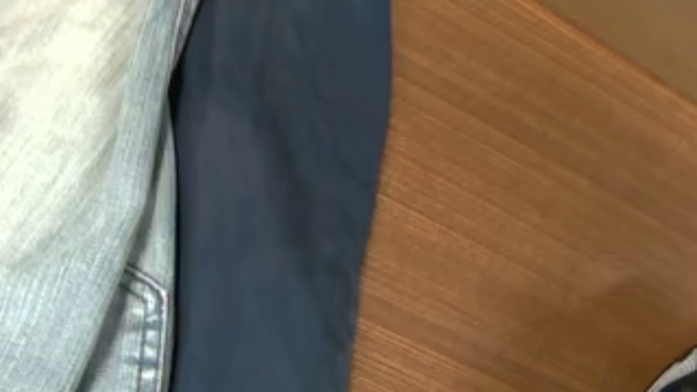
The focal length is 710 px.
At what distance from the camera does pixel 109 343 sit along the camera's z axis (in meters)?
0.284

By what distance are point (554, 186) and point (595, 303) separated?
0.074 metres

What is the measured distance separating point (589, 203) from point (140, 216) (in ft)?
0.912

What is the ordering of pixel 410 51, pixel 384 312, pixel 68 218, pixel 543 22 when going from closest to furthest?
pixel 68 218 < pixel 384 312 < pixel 410 51 < pixel 543 22

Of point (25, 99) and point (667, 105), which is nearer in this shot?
point (25, 99)

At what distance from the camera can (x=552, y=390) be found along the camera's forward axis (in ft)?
1.317

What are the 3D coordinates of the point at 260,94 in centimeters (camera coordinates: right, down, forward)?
(-4.2, -4.9, 33.6)

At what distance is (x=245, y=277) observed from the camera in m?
0.305

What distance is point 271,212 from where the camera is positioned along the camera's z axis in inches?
12.43

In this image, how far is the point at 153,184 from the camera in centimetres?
30.8

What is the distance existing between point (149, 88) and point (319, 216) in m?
0.101

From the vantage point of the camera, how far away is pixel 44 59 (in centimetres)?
31.0

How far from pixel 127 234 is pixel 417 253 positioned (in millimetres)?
171

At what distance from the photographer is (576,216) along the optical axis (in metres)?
0.435

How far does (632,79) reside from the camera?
47.8 centimetres

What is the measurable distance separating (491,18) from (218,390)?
0.292m

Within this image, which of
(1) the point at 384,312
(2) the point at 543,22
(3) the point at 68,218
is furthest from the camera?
(2) the point at 543,22

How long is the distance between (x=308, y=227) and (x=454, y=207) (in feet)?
0.363

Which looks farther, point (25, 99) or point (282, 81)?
point (282, 81)

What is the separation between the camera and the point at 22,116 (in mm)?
298

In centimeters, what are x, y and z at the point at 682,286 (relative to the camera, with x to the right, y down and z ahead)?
(20.8, 5.6, 44.6)

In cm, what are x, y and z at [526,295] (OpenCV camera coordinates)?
(10.2, 5.6, 41.1)

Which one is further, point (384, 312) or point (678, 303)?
point (678, 303)
